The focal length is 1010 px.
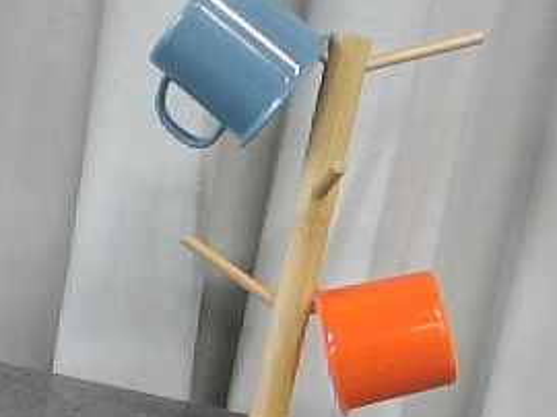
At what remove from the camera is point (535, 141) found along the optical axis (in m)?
0.693

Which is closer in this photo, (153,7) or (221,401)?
(153,7)

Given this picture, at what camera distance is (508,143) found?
2.310 ft

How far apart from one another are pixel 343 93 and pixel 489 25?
198mm

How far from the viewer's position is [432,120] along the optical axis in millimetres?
678

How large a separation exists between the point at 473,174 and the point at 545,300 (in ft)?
0.326

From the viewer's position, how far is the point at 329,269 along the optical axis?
69.6 centimetres

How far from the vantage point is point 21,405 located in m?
0.679

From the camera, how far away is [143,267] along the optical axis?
2.348ft

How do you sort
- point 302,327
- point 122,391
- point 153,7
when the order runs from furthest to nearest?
point 122,391 → point 153,7 → point 302,327

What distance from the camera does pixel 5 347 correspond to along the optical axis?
76.3cm

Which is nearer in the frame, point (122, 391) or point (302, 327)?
point (302, 327)

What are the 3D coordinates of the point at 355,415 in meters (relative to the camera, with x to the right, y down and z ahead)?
(0.056, 0.151, 0.730)

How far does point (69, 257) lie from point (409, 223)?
0.809 ft

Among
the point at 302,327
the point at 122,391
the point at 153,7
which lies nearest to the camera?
the point at 302,327

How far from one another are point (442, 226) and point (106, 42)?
263mm

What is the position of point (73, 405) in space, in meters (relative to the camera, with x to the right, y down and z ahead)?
(-0.141, 0.135, 0.693)

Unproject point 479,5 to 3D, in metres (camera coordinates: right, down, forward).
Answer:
(0.131, -0.131, 0.670)

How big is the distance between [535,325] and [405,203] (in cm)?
12.4

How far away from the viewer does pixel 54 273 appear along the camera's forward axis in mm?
754

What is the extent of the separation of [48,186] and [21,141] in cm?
3.7

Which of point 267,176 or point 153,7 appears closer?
point 153,7

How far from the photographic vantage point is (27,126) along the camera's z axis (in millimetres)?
729
